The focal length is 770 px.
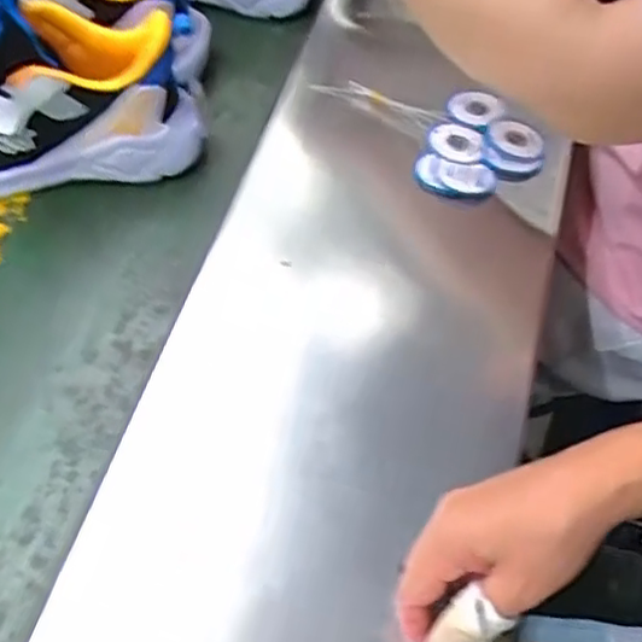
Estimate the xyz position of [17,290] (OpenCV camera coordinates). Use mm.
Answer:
(-214, -21, 549)

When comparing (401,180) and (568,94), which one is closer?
(568,94)

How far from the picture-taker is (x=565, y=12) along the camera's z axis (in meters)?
0.457

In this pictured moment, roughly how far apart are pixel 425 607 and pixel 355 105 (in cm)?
40.6

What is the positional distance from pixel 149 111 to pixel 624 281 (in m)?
0.392

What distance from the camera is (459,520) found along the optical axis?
1.164 ft

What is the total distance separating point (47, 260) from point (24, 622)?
257mm

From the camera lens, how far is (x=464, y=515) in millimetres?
355

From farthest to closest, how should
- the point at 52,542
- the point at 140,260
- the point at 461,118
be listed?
1. the point at 461,118
2. the point at 140,260
3. the point at 52,542

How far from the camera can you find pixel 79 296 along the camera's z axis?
21.42 inches

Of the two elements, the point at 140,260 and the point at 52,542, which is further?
the point at 140,260

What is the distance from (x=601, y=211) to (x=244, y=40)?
34.7cm

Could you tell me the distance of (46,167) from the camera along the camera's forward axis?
0.585m

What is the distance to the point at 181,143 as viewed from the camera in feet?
1.942

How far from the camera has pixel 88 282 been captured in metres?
0.549

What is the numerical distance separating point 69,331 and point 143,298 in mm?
55

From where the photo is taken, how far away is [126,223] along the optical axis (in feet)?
1.911

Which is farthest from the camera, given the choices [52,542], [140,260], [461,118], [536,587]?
[461,118]

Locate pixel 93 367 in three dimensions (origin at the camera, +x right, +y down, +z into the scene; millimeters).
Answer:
(-151, 31, 511)

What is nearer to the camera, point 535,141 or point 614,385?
point 535,141

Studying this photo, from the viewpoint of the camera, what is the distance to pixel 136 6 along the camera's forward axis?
603 mm

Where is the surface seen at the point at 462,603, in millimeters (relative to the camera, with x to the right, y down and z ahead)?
(69, 137, 359)

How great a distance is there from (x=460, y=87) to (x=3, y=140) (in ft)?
1.136
